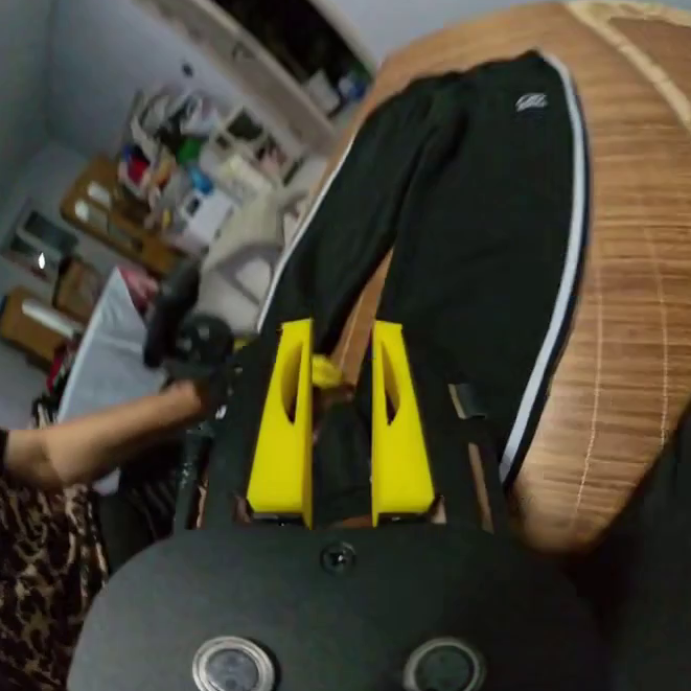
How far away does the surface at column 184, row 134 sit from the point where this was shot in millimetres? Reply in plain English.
Its depth is about 2329mm.

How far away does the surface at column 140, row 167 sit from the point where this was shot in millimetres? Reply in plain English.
Its depth is about 2681mm.

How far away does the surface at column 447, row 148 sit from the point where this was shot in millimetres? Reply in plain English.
Its depth is about 454mm.

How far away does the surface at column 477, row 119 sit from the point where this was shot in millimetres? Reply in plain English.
Its depth is about 440mm.

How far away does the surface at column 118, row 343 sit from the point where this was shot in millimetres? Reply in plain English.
Its depth is about 1175mm.

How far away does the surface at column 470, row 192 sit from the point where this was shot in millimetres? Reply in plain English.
Its depth is about 410mm.

